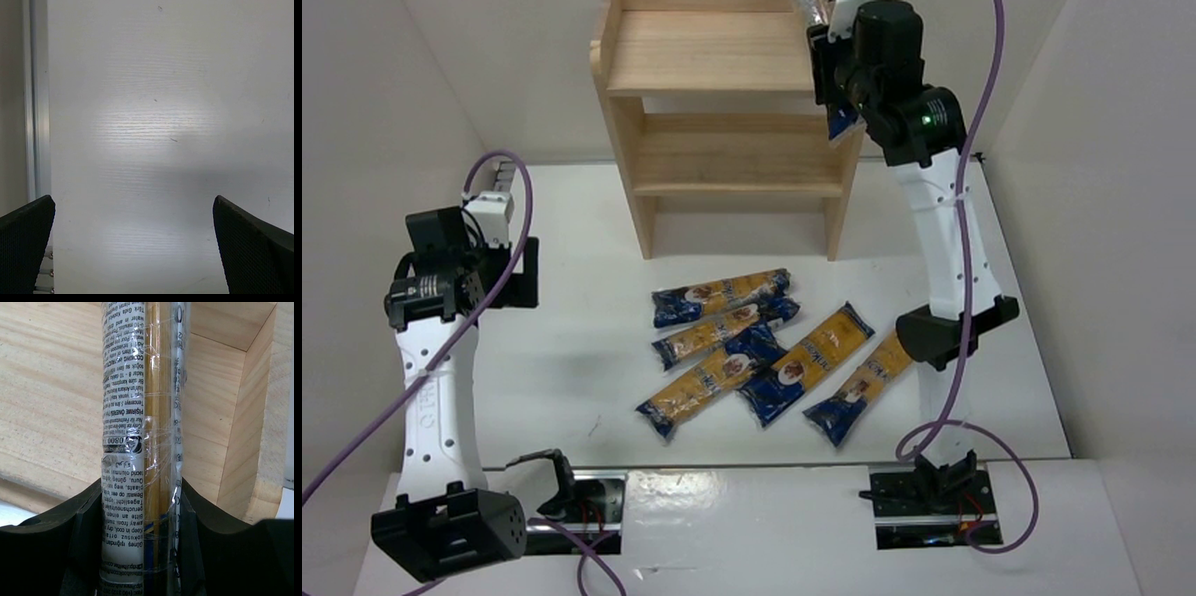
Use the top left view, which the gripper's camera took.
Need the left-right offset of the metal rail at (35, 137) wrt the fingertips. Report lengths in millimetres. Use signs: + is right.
-150

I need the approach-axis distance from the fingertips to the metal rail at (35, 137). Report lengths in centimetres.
20.1

